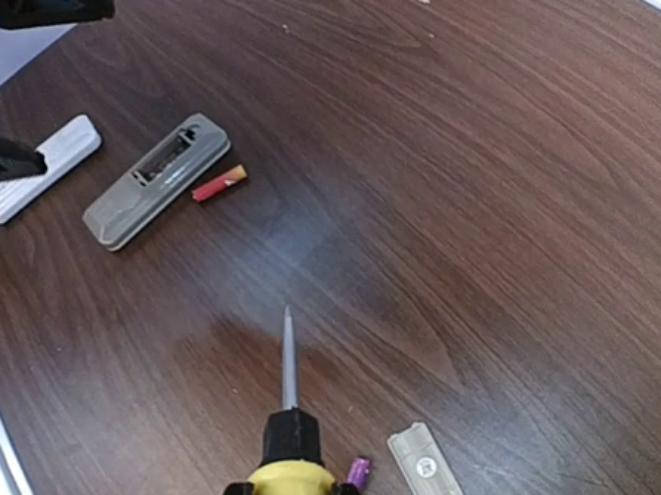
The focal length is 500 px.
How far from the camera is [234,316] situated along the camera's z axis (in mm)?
327

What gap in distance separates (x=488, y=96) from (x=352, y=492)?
0.360 meters

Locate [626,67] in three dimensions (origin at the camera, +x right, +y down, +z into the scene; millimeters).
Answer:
(266, -156, 374)

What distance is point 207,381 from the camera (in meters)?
0.308

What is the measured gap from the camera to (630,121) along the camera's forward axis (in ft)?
1.142

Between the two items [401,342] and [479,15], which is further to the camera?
[479,15]

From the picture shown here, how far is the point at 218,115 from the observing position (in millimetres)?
418

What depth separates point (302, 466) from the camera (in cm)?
9.0

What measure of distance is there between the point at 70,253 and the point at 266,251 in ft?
0.565

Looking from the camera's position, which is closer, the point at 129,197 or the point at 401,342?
the point at 401,342

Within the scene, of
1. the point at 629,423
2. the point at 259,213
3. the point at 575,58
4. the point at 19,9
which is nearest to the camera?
the point at 19,9

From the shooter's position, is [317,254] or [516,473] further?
[317,254]

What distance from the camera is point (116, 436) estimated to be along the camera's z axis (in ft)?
0.978

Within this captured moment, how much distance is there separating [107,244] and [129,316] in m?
0.060

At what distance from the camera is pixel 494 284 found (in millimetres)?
308

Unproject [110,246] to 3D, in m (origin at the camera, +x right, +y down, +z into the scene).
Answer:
(-0.168, -0.001, 0.358)

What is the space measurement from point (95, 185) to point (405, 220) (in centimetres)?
26.8

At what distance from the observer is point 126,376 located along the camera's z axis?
31.8 cm

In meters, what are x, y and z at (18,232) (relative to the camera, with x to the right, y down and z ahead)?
(-0.285, -0.013, 0.399)

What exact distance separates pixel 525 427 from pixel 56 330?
0.336 m

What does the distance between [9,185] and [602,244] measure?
49.5 centimetres

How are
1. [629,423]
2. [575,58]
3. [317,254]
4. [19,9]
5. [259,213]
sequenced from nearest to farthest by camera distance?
[19,9], [629,423], [317,254], [259,213], [575,58]

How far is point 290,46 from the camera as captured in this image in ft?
1.463
